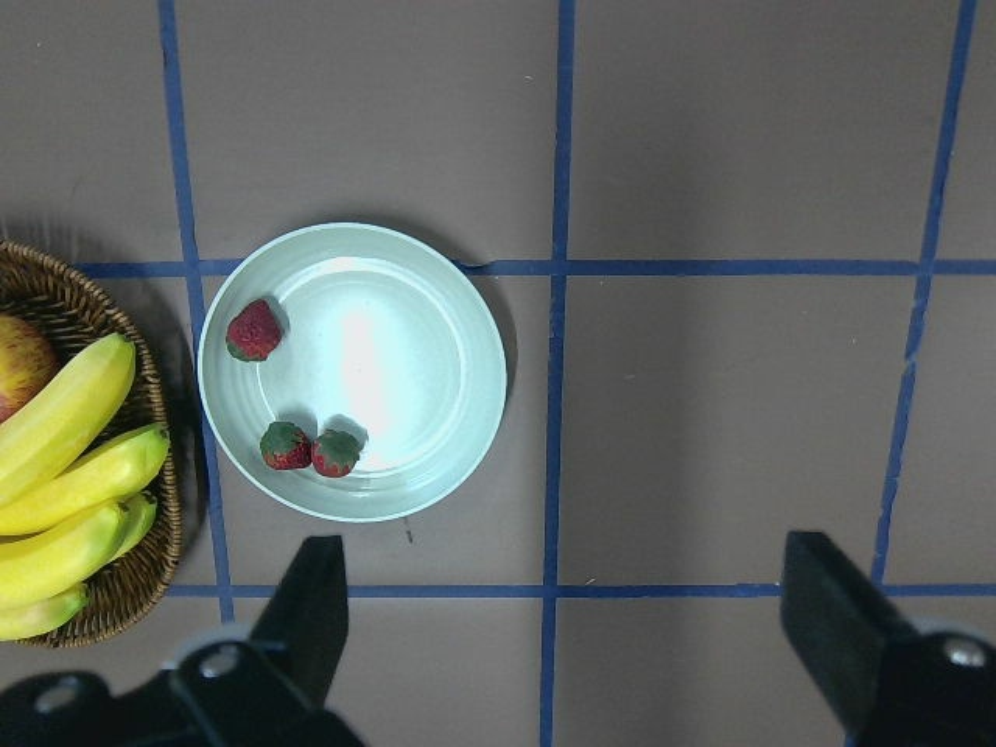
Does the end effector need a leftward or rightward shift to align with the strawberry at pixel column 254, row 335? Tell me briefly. Should be left.
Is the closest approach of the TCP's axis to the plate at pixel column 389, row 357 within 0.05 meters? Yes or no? No.
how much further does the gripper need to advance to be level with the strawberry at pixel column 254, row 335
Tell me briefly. About 0.291 meters, forward only.
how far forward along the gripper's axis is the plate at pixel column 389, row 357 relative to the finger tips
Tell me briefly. The plate at pixel column 389, row 357 is 0.322 meters ahead.
